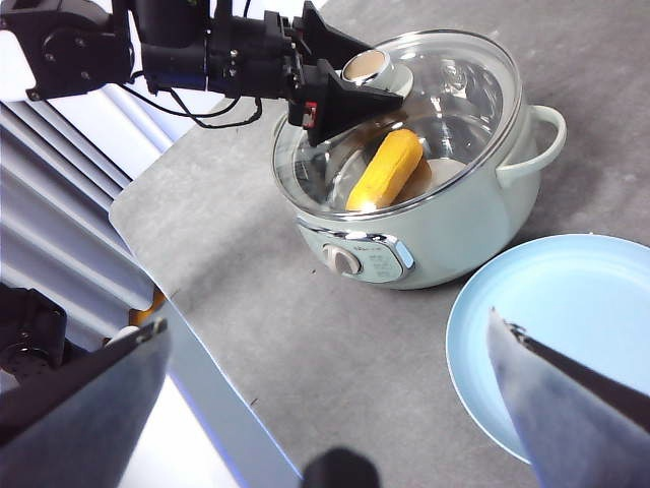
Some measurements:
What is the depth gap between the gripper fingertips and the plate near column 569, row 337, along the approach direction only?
It's 8.1 inches.
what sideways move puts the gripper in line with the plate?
Best guess: 7.6 inches right.
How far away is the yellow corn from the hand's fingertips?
Approximately 13.7 inches.
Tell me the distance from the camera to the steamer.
The camera is 14.2 inches from the steamer.
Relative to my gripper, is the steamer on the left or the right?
From what I can see, right.
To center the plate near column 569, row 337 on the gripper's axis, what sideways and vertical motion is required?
It's 7.6 inches right and 5.3 inches down.
